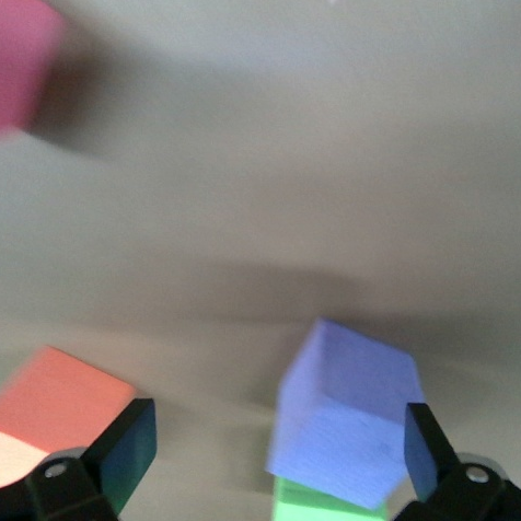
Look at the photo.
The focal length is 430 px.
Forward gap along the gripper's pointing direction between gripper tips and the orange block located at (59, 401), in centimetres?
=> 7.2 cm
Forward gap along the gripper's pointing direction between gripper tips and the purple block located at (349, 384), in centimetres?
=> 3.0 cm
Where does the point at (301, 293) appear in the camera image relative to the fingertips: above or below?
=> above
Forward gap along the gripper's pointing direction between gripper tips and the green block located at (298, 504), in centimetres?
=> 3.9 cm
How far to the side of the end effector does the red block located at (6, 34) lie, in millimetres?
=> 102 mm left
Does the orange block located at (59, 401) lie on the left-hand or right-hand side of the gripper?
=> left
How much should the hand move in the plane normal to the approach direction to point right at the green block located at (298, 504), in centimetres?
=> 0.6 cm right and 6.1 cm down
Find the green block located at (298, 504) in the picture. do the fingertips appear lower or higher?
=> higher
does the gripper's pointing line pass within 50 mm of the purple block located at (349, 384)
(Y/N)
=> Y
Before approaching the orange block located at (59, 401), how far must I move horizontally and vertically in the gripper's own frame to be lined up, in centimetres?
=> 13.0 cm left and 2.2 cm down
